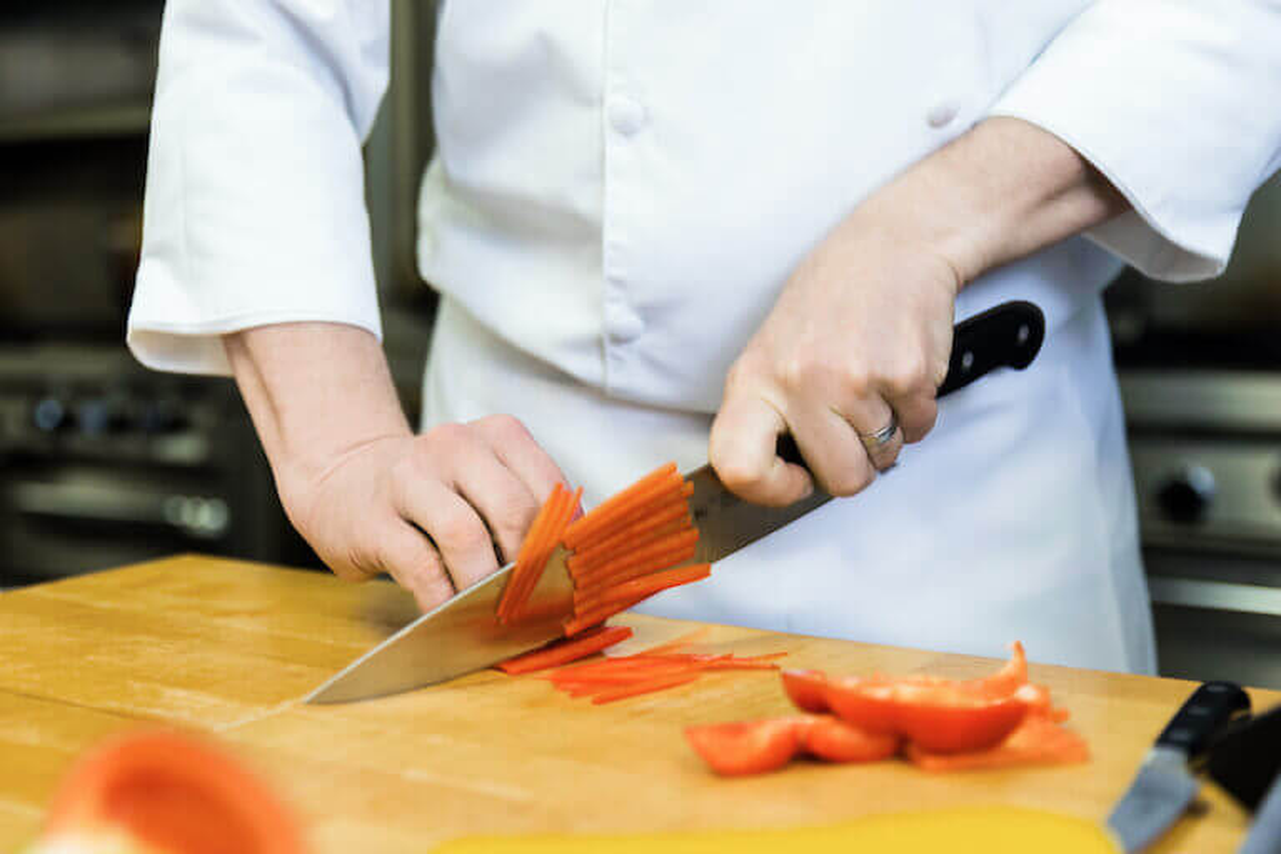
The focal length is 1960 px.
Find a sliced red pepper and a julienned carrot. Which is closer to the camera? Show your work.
Sliced red pepper: pixel (784, 743), depth ≈ 72.6 cm
Julienned carrot: pixel (566, 651), depth ≈ 87.6 cm
Compare the depths: 72.6 < 87.6
Closer: sliced red pepper
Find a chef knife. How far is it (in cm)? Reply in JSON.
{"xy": [716, 526], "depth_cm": 89.5}
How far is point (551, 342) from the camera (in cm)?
98.5
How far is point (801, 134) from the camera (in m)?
0.933
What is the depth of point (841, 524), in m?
0.967
